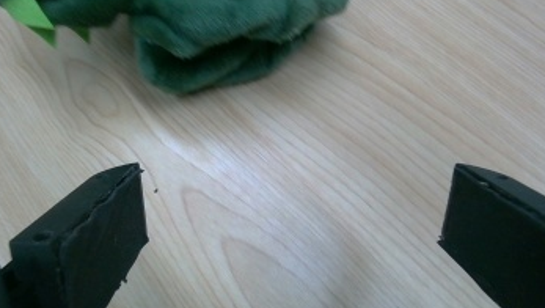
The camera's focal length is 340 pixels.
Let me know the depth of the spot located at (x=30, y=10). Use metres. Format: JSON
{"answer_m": 0.128}

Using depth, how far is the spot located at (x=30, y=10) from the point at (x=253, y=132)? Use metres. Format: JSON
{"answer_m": 0.101}

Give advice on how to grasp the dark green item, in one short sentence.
Close the jaws around a thick part of its soft, fuzzy body rather than pulling on the thin bright green points.

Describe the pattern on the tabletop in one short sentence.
It has a pale wood-grain pattern with streaks and curved, pointed lines.

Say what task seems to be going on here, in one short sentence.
An open gripper seems to be getting ready to pick up a dark green plush item, though the photo alone doesn't confirm it.

